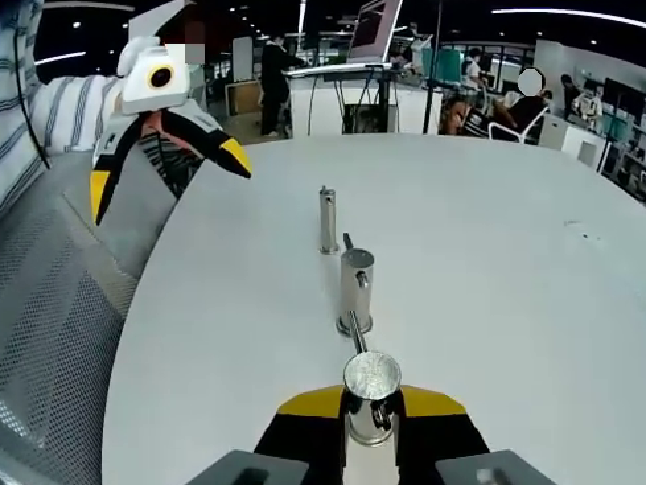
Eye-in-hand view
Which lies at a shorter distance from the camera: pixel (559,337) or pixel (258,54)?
Pixel (559,337).
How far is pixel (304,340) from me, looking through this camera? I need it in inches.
About 7.6 inches.
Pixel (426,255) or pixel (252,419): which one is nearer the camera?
Pixel (252,419).
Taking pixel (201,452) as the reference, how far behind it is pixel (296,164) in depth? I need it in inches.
About 14.2 inches.
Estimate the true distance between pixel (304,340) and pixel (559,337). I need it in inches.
About 8.4 inches.
